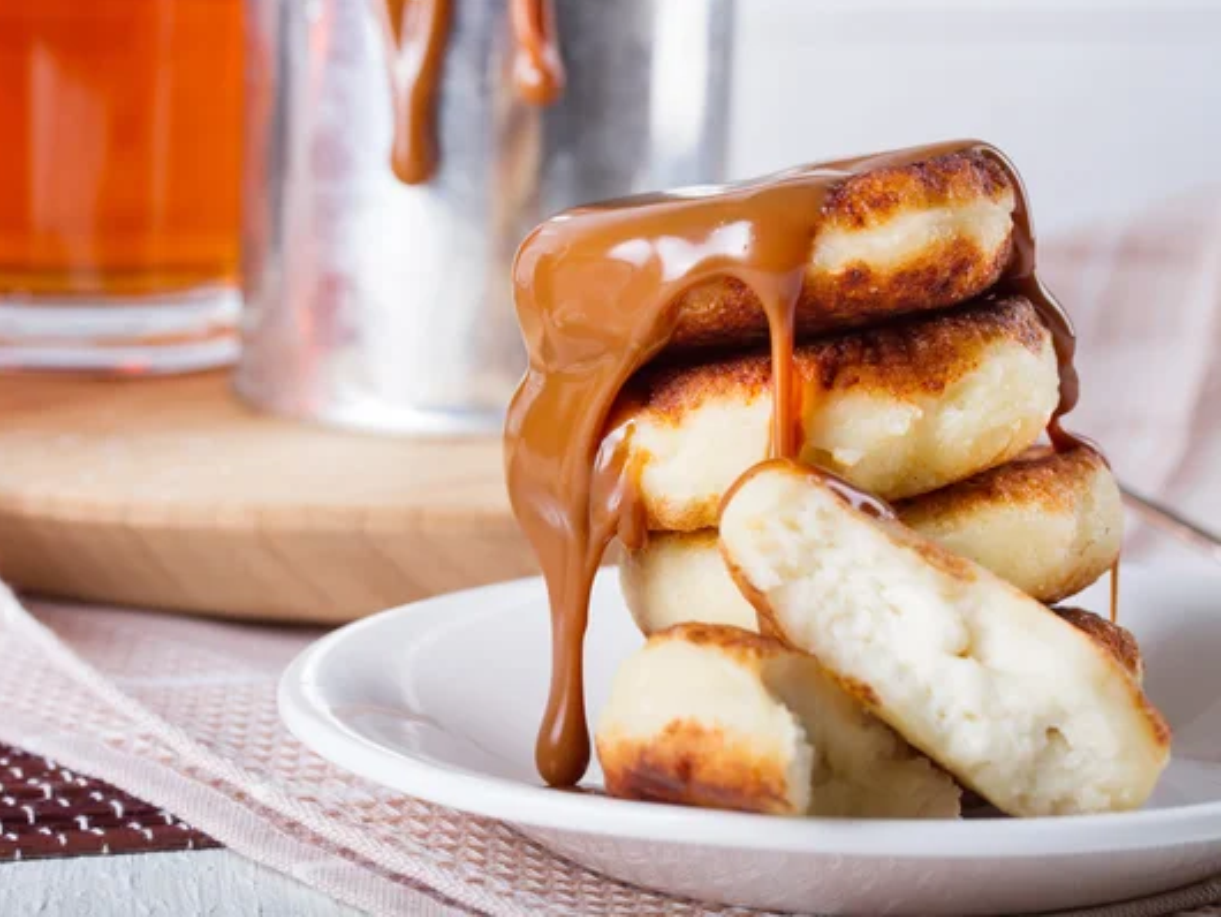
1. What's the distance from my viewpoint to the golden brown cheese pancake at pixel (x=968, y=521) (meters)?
0.425 meters.
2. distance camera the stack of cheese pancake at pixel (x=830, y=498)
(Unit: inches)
15.3 inches.
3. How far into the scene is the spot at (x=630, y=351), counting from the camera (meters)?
0.418 meters.
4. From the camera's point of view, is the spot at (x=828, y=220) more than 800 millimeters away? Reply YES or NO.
NO.
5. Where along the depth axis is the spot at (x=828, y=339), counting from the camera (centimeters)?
42.0 centimeters.
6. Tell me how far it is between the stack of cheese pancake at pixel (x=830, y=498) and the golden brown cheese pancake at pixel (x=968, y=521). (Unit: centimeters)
4.3 centimeters.
